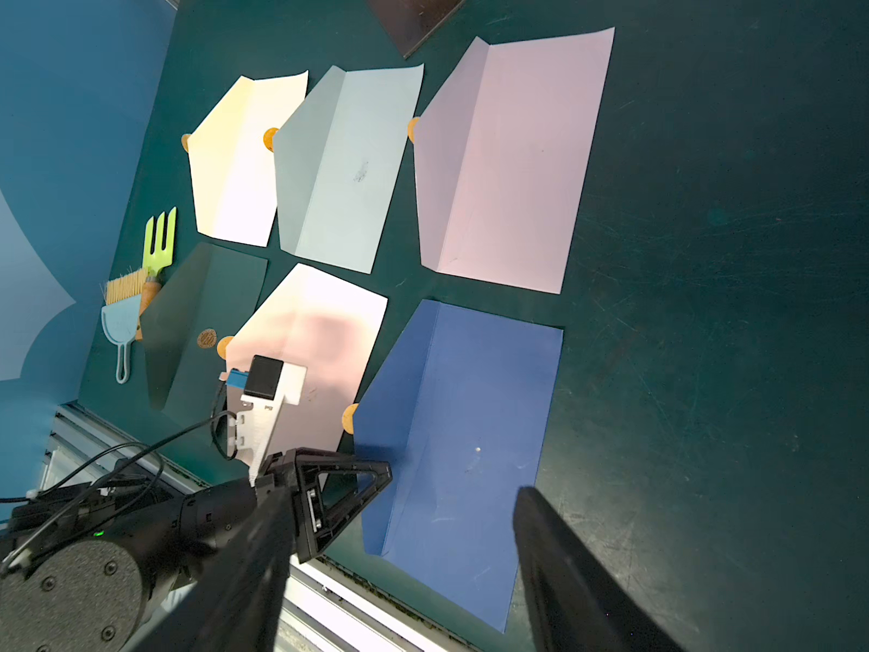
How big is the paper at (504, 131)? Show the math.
True size ≈ 22.1 cm
Endpoints: (474, 278), (523, 41)
Apparent size = sqrt((523 - 474)^2 + (278 - 41)^2) = 242 px
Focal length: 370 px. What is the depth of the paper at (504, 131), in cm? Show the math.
Depth = focal length * true size / apparent size = 370 * 22.1 / 242 = 33.8 cm
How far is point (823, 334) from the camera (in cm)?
23.0
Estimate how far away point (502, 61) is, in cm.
36.1
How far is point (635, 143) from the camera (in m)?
0.297
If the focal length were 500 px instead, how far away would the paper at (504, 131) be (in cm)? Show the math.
Depth = focal length * true size / apparent size = 500 * 22.1 / 242 = 45.7 cm
